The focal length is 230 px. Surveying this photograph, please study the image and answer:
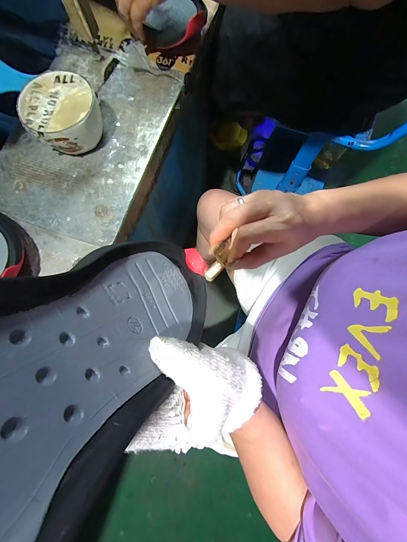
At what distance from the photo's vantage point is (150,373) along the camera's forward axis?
0.155m

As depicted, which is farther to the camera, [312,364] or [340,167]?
[340,167]

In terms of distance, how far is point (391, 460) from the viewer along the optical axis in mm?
152

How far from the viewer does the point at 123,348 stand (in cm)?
15.1

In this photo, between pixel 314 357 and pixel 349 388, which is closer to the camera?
pixel 349 388

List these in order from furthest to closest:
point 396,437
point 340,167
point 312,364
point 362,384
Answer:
point 340,167
point 312,364
point 362,384
point 396,437

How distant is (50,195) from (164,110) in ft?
0.775

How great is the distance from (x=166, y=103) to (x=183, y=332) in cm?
39.4

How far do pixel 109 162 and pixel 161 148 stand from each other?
3.57 inches

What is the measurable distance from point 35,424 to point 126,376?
5.2 cm

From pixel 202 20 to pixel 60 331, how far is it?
525 millimetres

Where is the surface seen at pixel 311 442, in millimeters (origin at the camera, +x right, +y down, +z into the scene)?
(92, 146, 195)

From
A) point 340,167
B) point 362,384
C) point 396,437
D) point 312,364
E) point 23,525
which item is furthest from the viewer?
point 340,167

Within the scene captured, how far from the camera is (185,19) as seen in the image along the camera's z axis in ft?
1.339

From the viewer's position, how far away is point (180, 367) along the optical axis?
15.7 centimetres

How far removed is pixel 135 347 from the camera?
160 mm

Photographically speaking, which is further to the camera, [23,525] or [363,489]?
[363,489]

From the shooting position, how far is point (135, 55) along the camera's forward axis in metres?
0.396

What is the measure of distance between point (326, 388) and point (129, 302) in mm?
185

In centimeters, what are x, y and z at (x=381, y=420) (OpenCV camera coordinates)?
(12.8, 10.8, 16.5)

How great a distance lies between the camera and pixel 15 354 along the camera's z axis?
99 mm

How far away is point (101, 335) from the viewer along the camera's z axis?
0.142 metres

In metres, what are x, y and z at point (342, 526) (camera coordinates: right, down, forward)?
(0.099, 0.182, 0.163)
